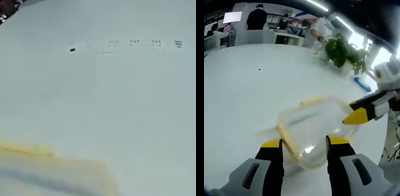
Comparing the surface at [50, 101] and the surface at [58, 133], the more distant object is the surface at [50, 101].
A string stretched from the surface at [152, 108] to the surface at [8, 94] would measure 26 cm.
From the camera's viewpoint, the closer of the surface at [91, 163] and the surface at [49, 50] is the surface at [91, 163].
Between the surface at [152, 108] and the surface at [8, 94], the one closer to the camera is the surface at [152, 108].
